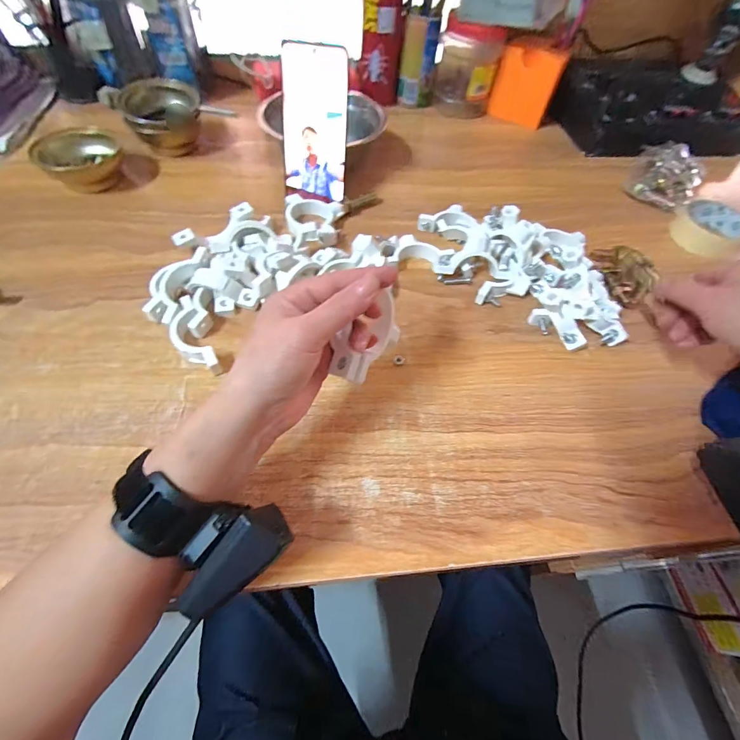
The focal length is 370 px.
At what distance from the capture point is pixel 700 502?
0.945ft

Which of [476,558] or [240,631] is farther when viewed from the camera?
[240,631]

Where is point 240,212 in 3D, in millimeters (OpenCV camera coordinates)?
(-146, -178, 415)

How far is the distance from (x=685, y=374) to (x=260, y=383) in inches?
16.44

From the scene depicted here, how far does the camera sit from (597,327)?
0.38 metres

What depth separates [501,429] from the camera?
0.32 metres

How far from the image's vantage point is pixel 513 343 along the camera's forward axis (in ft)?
1.24

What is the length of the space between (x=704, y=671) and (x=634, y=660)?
0.13m

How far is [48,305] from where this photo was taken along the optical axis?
1.203ft

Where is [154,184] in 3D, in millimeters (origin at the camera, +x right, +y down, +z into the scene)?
(-296, -255, 505)

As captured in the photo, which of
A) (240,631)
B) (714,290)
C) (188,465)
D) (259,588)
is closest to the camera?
(188,465)

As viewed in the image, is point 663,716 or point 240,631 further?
point 663,716

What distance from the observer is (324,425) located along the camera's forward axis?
12.37 inches

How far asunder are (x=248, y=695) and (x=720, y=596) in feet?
3.15

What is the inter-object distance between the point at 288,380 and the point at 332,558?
0.454ft

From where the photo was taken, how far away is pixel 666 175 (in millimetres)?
527

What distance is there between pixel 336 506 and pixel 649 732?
3.507 feet

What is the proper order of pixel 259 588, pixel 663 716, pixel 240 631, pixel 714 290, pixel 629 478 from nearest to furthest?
pixel 259 588 < pixel 714 290 < pixel 629 478 < pixel 240 631 < pixel 663 716

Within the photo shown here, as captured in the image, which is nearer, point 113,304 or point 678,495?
point 678,495

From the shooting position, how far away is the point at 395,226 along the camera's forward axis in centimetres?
48.4

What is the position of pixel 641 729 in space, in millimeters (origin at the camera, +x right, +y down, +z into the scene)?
(594, 787, 806)

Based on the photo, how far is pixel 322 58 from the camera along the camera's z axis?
1.308ft

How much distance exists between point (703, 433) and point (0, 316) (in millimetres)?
670
